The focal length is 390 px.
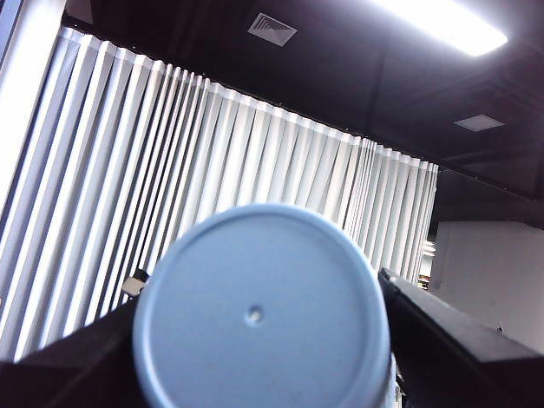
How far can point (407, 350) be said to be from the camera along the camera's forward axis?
0.108 metres

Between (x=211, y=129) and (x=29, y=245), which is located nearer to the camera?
(x=29, y=245)

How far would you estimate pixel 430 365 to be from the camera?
0.315 ft

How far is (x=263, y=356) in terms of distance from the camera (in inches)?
3.29

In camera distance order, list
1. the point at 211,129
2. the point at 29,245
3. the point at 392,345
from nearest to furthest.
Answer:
the point at 392,345, the point at 29,245, the point at 211,129

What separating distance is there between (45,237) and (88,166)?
1.639 ft

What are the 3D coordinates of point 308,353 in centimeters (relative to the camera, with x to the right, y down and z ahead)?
(0.8, 3.2, 8.4)

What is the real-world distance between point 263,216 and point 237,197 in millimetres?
2838

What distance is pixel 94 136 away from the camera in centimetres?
254.5

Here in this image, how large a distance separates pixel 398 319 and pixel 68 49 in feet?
9.409

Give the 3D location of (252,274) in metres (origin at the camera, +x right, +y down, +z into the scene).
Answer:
(-0.005, 0.017, 0.092)

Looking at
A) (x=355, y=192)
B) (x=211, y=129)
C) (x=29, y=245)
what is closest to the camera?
(x=29, y=245)

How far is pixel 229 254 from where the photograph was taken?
9.5cm

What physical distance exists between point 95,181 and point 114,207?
0.634ft

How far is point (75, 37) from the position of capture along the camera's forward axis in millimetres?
2496

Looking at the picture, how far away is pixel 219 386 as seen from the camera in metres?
0.081

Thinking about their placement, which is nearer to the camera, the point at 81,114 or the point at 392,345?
the point at 392,345

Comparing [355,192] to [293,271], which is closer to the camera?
[293,271]

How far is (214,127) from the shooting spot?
2896mm

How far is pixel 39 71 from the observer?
7.603 ft

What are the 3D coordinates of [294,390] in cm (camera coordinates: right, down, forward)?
(0.5, 3.8, 8.0)

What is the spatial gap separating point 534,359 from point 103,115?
277.4cm

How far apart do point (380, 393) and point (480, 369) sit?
20 millimetres
